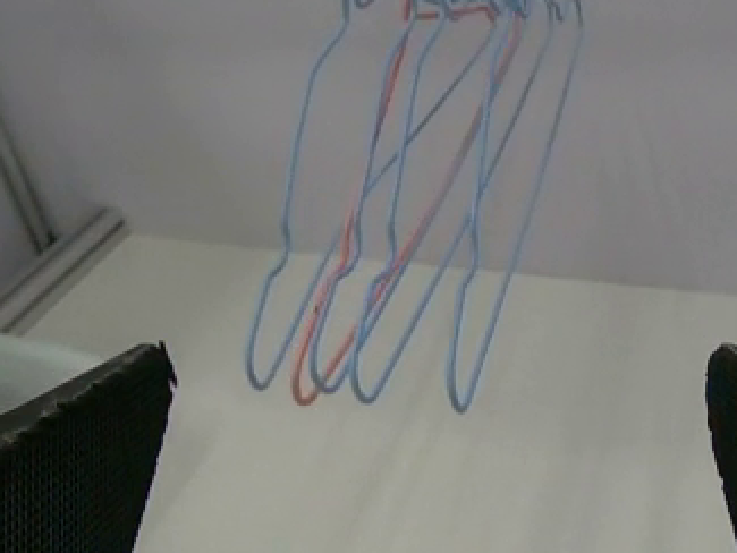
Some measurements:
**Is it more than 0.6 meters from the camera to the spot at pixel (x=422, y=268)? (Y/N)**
Y

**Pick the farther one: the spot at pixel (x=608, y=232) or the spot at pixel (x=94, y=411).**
The spot at pixel (x=608, y=232)

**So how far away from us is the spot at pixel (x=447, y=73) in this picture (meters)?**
0.86 meters

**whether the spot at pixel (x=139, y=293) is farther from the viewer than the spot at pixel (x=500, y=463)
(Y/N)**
Y

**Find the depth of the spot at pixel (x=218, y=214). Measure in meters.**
1.11 meters

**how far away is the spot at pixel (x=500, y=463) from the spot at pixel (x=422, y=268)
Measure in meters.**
0.31 meters

